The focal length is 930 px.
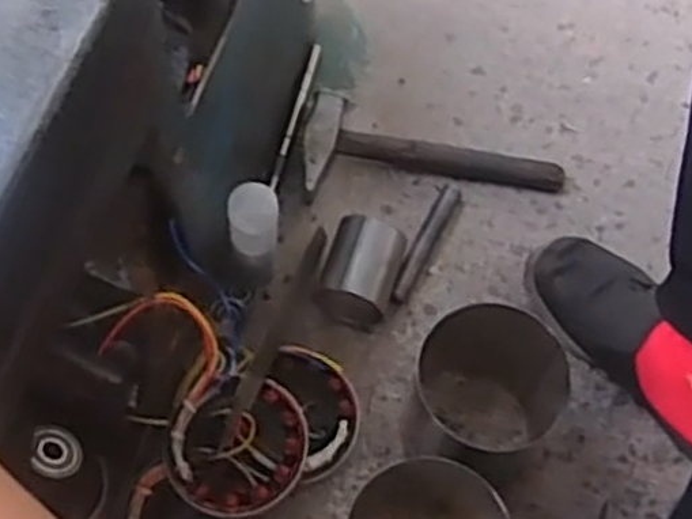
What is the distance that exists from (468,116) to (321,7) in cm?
22.1

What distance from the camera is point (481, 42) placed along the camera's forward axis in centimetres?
107.3

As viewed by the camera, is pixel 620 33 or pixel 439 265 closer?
pixel 439 265

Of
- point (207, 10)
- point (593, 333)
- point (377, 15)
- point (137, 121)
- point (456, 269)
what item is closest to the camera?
point (137, 121)

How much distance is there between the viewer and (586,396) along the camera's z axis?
88.1 cm

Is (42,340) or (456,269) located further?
(456,269)

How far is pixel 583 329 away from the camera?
2.786 ft

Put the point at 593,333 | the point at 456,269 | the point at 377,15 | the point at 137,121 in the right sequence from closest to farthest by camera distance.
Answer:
the point at 137,121 < the point at 593,333 < the point at 456,269 < the point at 377,15

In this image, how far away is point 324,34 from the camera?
106.7 cm

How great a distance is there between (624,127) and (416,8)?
28.0 cm

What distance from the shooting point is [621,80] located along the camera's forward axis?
1.05 meters

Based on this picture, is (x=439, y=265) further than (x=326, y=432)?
Yes

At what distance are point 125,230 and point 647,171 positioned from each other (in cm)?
56.8

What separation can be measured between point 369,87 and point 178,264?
0.35m

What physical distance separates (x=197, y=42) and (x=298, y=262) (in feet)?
0.90

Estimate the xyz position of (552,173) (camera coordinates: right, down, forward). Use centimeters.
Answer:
(21.8, -9.1, 97.4)

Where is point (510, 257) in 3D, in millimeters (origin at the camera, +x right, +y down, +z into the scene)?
(168, -2, 942)

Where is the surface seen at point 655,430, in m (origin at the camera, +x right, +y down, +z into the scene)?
(0.291, 0.160, 0.862)

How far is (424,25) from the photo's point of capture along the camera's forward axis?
42.66 inches

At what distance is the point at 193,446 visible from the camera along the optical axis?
806mm

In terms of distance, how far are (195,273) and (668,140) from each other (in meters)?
0.55

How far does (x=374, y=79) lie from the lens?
103.9cm

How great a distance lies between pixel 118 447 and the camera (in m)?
0.80
